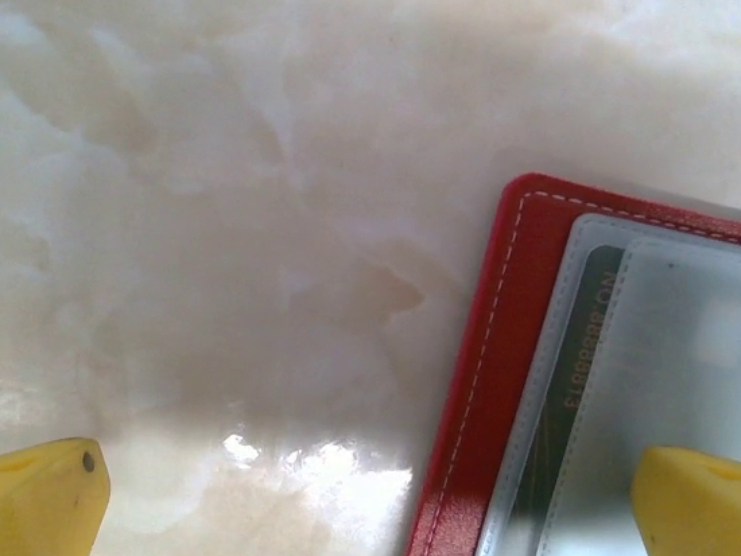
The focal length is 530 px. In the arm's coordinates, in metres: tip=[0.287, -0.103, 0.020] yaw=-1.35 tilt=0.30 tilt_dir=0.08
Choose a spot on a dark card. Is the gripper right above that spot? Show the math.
Dark card: pixel (577, 393)
Going straight down, the gripper lands at: (367, 442)
Offset right in the picture ≈ 0.040 m
Offset up in the picture ≈ 0.012 m
Picture right, in the arm's axes = (cos(yaw), sin(yaw)) = (cos(-1.35), sin(-1.35)) = (0.219, -0.976)
Picture up, in the arm's axes = (-sin(yaw), cos(yaw)) = (0.976, 0.219)
Move = offset right · picture right + offset up · picture up = 0.040 · (0.219, -0.976) + 0.012 · (0.976, 0.219) = (0.020, -0.036) m
New position = tip + move = (0.287, -0.103) + (0.020, -0.036) = (0.307, -0.139) m
Length of the move = √(0.020² + (-0.036)²) = 0.041 m
Lined up (within 0.02 m)? 0.041 ≥ 0.02, so no
